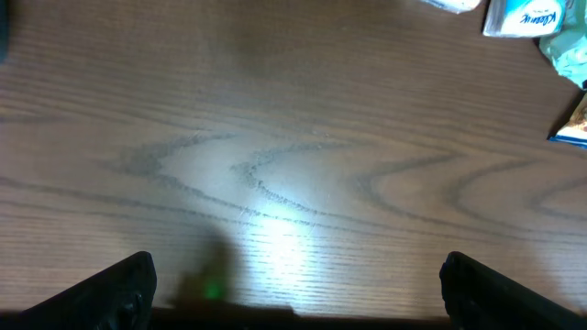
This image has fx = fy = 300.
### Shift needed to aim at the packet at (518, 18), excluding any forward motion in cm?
right by 17.5, then up by 7.4

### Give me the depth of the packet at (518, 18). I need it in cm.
23.1

